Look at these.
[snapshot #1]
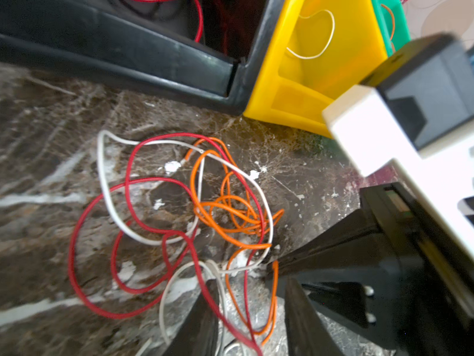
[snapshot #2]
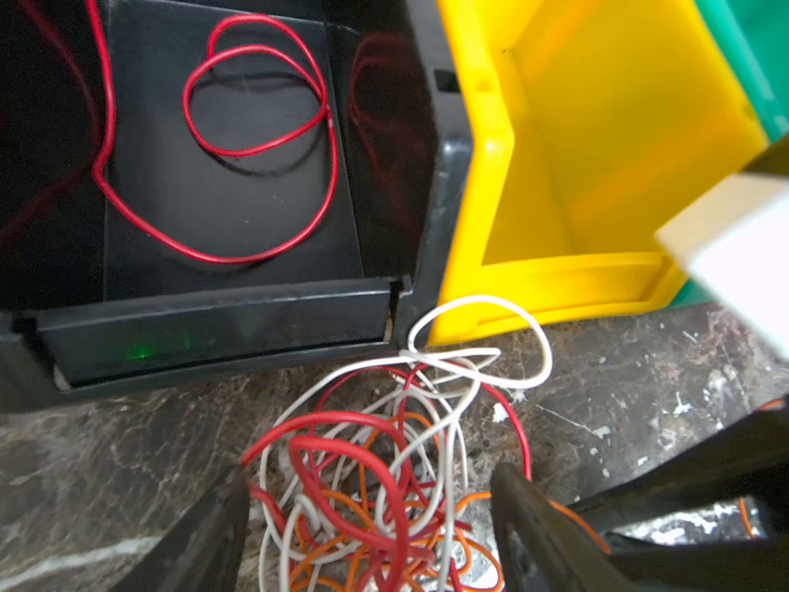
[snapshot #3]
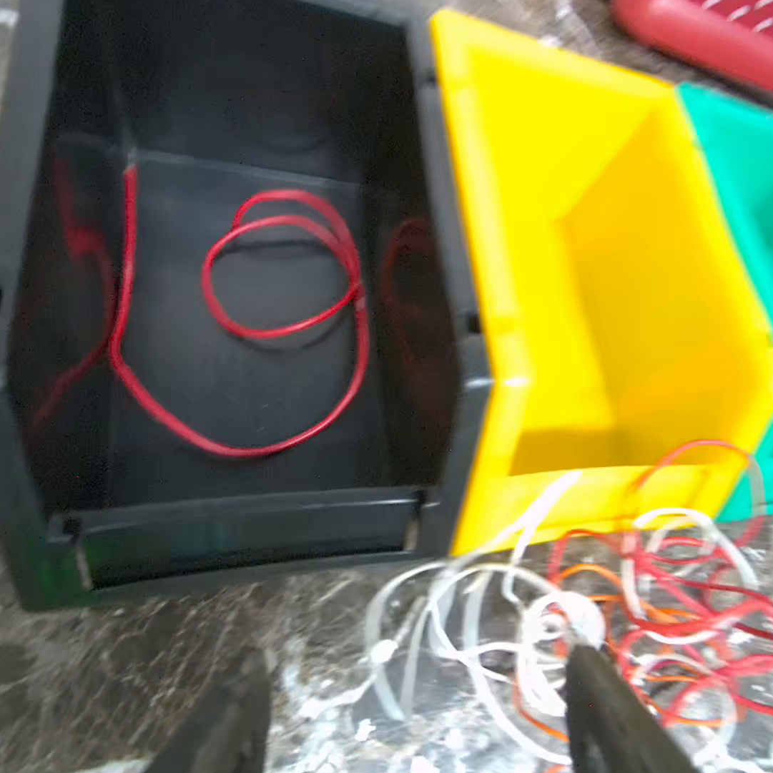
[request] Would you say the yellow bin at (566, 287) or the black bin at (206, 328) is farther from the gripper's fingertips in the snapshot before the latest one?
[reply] yellow bin
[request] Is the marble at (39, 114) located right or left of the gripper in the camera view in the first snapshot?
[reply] left
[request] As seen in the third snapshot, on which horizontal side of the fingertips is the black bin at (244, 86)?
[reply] left
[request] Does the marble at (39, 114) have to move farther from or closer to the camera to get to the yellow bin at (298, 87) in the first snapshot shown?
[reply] farther
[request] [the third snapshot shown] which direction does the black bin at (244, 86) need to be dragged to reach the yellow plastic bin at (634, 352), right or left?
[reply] right
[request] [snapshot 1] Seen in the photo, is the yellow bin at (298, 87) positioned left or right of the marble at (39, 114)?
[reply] right
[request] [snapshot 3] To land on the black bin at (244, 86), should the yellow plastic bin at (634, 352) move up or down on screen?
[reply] up
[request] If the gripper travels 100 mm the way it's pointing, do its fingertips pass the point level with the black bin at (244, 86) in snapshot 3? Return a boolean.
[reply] false
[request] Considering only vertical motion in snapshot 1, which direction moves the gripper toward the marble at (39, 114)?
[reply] up
